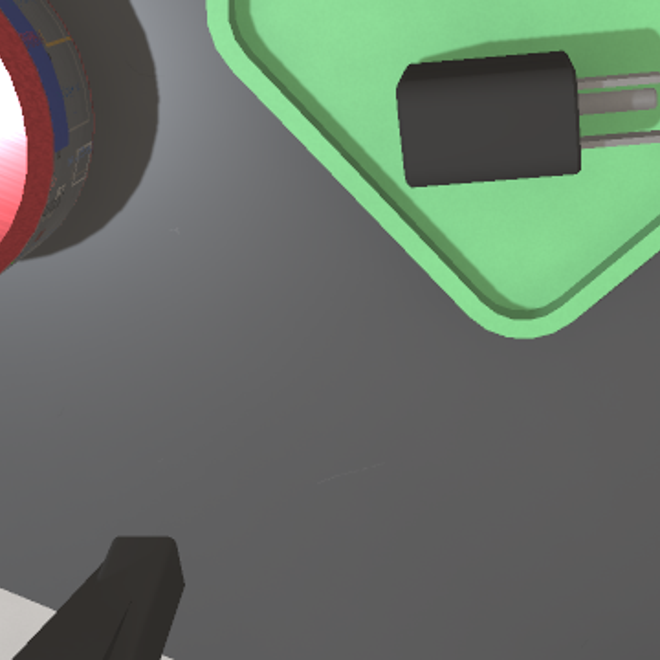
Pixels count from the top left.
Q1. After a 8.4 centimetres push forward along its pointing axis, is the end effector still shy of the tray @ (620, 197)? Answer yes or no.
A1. Yes

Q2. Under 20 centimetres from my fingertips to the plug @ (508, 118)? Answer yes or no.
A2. Yes

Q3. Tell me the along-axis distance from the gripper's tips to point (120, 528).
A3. About 15.2 centimetres

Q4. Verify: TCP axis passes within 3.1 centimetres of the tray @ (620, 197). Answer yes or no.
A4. No

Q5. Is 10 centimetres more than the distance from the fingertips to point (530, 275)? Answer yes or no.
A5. No

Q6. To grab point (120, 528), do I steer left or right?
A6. Left

